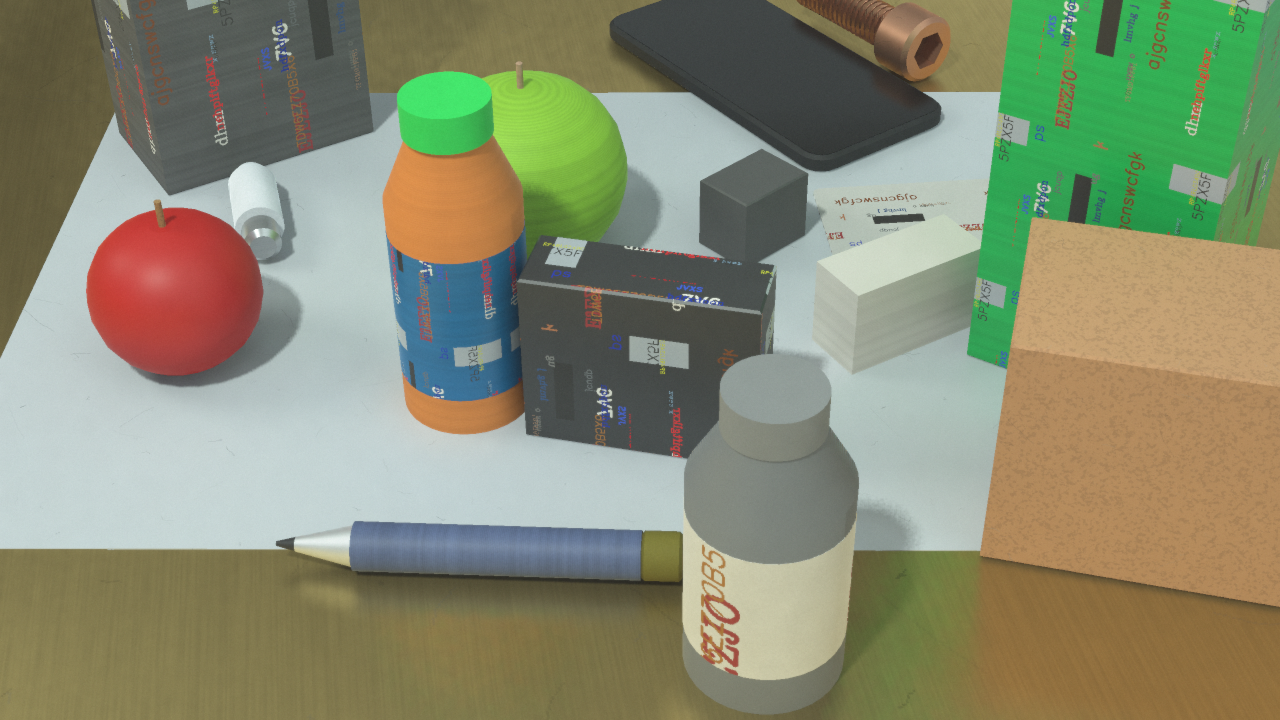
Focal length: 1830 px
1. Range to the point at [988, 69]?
Approximately 0.834 meters
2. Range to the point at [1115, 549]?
Approximately 0.568 meters
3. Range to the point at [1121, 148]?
Approximately 0.586 meters
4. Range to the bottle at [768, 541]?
Approximately 0.492 meters
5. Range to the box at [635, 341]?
Approximately 0.597 meters
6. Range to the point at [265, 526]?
Approximately 0.599 meters
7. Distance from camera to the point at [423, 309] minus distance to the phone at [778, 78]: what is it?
Approximately -0.208 meters
